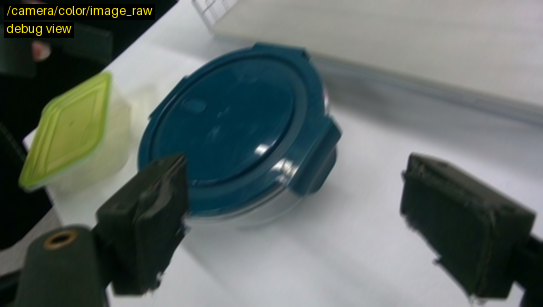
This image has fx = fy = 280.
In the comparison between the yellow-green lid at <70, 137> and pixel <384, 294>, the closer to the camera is pixel <384, 294>.
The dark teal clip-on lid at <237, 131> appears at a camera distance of 186 millimetres.
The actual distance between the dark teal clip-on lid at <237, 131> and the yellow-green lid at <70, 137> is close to 238 millimetres.
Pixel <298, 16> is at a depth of 332 millimetres.
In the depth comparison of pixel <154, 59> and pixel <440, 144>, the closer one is pixel <440, 144>.
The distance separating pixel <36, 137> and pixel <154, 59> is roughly 195 millimetres.
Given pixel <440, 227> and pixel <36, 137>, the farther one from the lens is pixel <36, 137>.
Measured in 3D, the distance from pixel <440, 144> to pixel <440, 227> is 149 millimetres.
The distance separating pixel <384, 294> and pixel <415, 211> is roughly 107 millimetres.
